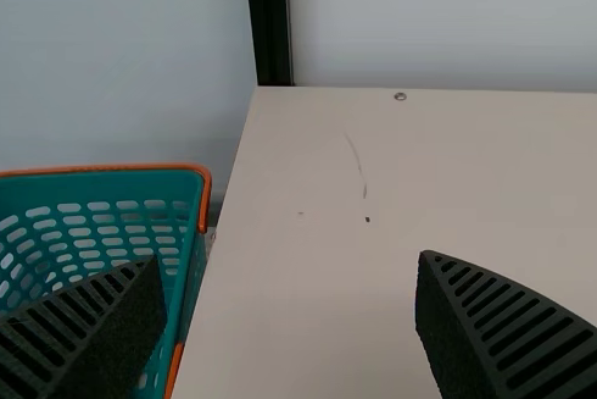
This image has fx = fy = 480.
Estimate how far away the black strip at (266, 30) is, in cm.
53.3
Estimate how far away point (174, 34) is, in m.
0.568
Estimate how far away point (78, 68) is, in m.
0.601
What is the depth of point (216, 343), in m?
0.331
